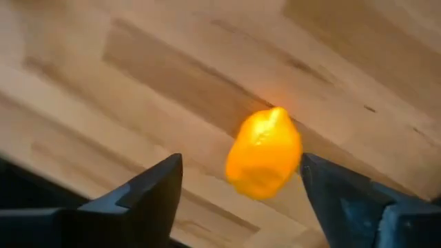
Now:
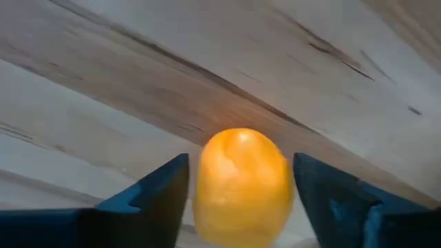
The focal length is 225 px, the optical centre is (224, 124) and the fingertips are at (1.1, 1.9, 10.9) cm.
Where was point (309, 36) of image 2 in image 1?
[287, 57]
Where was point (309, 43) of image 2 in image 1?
[286, 61]
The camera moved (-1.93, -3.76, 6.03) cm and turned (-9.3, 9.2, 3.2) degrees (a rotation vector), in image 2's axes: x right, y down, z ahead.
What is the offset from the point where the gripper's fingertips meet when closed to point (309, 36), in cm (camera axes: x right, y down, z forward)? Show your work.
In image 1: (287, 57)
Lens distortion: small
With the camera's turn undone = (287, 57) rotated by (9.3, -9.2, -3.2) degrees = (247, 15)
Disparity in x = 247 - 309 = -62 px
Pixels from centre = 247 - 224 = 23 px
Depth = (focal length · move right - pixels from centre · move ahead) / disparity = (225 · (-1.93) - 23 · 6.03) / (-62) = (-434.25 - 138.69) / (-62) = -572.94 / (-62) = 9.2 cm
Right of the camera = (x - centre x) · depth / focal length = (309 - 224) · 9.2 / 225 = 3.5 cm
Down from the camera = (y - centre y) · depth / focal length = (36 - 124) · 9.2 / 225 = -3.6 cm
From the fingertips = (right, down, depth) - fingertips = (3.5, -3.6, 9.2) - (1.1, 1.9, 10.9) = (2.4, -5.5, -1.7) cm
If I closed now, would that point be between the fingertips? no
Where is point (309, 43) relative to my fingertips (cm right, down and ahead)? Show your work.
In image 1: (286, 61)
Lens distortion: small
With the camera's turn undone = (286, 61) rotated by (9.3, -9.2, -3.2) degrees = (246, 19)
Disparity in x = 246 - 309 = -63 px
Pixels from centre = 246 - 224 = 22 px
Depth = (focal length · move right - pixels from centre · move ahead) / disparity = (225 · (-1.93) - 22 · 6.03) / (-63) = (-434.25 - 132.66) / (-63) = -566.91 / (-63) = 9.0 cm
Right of the camera = (x - centre x) · depth / focal length = (309 - 224) · 9.0 / 225 = 3.4 cm
Down from the camera = (y - centre y) · depth / focal length = (43 - 124) · 9.0 / 225 = -3.2 cm
From the fingertips = (right, down, depth) - fingertips = (3.4, -3.2, 9.0) - (1.1, 1.9, 10.9) = (2.3, -5.1, -1.9) cm
If I closed now, would that point be between the fingertips? no
